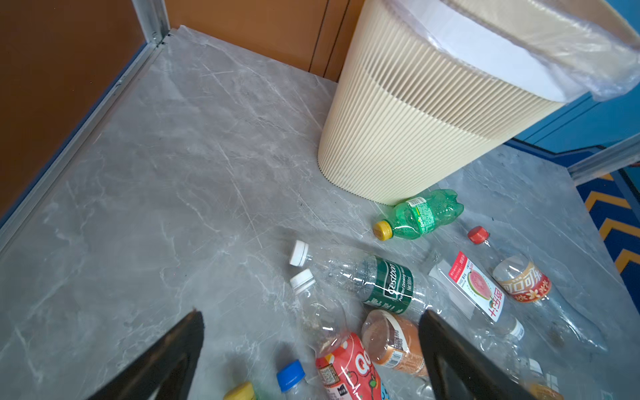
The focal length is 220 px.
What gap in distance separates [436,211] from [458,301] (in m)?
0.149

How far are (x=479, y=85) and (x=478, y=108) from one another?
2.8cm

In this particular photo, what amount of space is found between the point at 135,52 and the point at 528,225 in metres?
0.929

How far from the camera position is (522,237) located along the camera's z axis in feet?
1.620

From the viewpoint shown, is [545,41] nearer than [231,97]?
Yes

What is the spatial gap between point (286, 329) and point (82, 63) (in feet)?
1.624

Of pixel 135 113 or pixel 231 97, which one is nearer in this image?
pixel 135 113

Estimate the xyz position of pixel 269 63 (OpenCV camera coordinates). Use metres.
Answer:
(-0.096, -0.281, 0.510)

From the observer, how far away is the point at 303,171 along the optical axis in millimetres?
410

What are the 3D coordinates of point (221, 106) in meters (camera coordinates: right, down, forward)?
(-0.171, -0.157, 0.422)

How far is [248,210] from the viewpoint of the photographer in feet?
1.153

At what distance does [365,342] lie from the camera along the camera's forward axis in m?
0.293

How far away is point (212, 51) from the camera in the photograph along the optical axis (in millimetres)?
476

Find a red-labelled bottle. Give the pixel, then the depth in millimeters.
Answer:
[346,370], 243 millimeters

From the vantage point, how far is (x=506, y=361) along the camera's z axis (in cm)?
36.1

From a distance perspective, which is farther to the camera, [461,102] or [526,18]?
[461,102]

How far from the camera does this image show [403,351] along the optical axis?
0.264 metres

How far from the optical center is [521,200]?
54.7 centimetres
